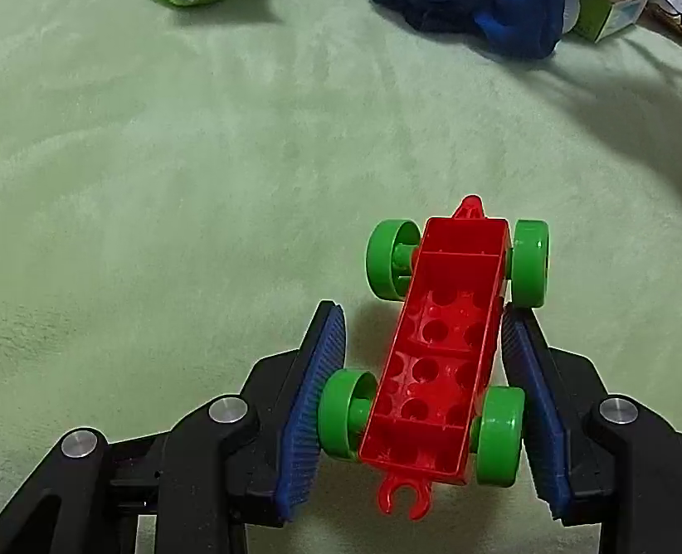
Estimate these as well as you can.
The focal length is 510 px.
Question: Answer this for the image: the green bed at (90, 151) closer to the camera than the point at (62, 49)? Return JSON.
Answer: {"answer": true}

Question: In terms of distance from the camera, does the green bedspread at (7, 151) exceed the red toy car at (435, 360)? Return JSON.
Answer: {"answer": true}

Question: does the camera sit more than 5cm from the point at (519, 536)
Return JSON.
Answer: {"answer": true}

